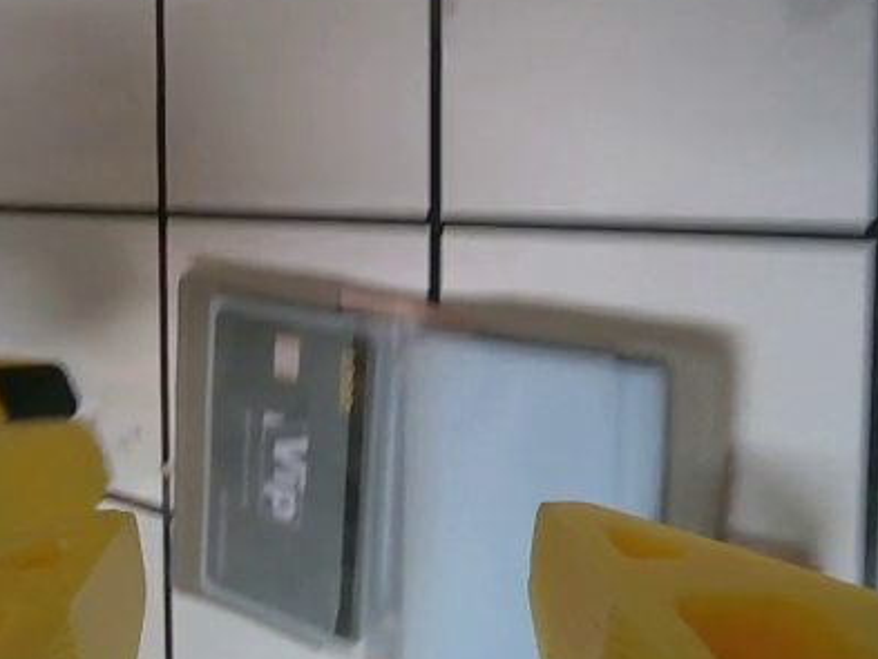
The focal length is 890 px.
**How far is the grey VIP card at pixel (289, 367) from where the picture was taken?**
25 centimeters

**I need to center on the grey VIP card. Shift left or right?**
Left

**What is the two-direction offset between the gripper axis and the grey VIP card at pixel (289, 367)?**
Left by 1 centimeter, down by 7 centimeters

